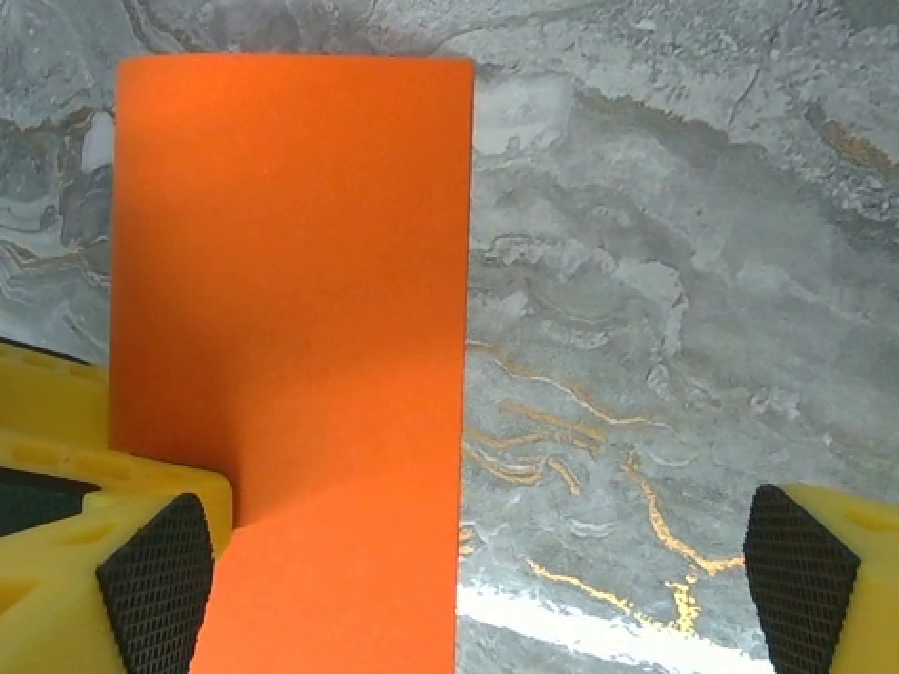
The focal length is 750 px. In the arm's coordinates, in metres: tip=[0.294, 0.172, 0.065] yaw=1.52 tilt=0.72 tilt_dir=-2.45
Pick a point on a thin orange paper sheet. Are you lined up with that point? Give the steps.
Thin orange paper sheet: at (296, 187)
Going straight down, the gripper lands at: (619, 448)
Offset right in the picture: about -0.063 m
Offset up in the picture: about 0.052 m
Picture right, in the arm's axes = (cos(yaw), sin(yaw)) = (cos(1.52), sin(1.52)) = (0.051, 0.999)
Picture up, in the arm's axes = (-sin(yaw), cos(yaw)) = (-0.999, 0.051)
Move = offset right * picture right + offset up * picture up = -0.063 * (0.051, 0.999) + 0.052 * (-0.999, 0.051) = (-0.055, -0.060) m
New position = tip + move = (0.294, 0.172) + (-0.055, -0.060) = (0.239, 0.112) m
Distance to move = sqrt((-0.055)^2 + (-0.060)^2) = 0.081 m
Lined up (within 0.02 m)? 0.081 >= 0.02, so no
